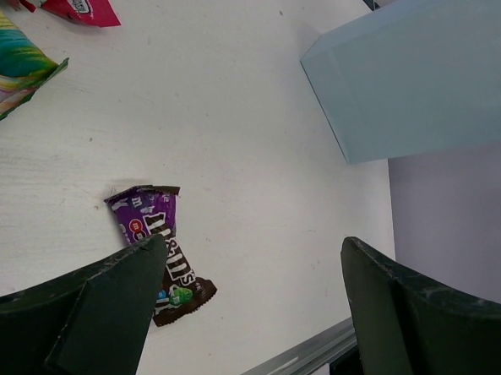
the green packet at [27, 69] left-right relation to gripper: Left.
jaw tips to the green packet at [27, 69] forward along the tool axis: 12.1 cm.
